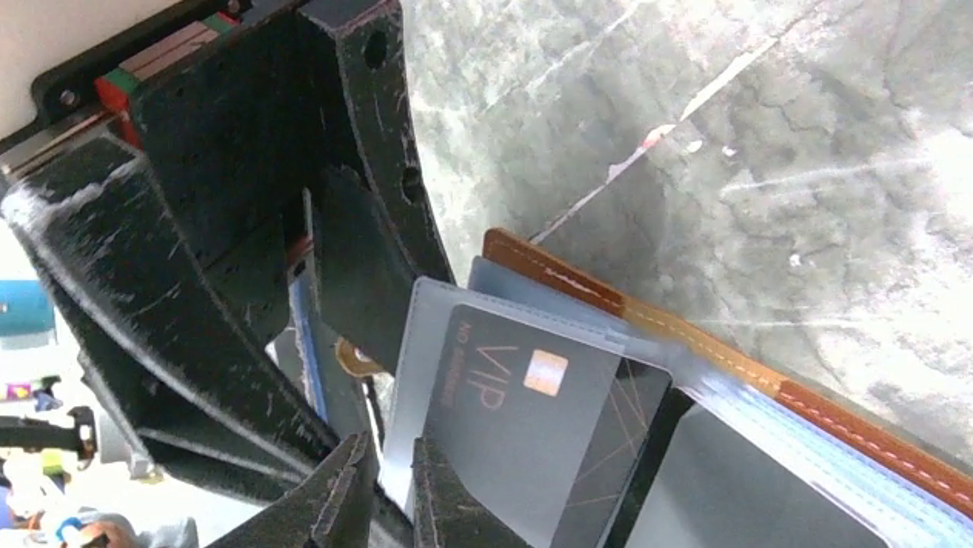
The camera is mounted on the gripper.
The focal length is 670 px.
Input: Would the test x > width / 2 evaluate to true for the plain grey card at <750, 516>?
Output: yes
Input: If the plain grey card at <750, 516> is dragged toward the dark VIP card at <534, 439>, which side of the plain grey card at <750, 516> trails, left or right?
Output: right
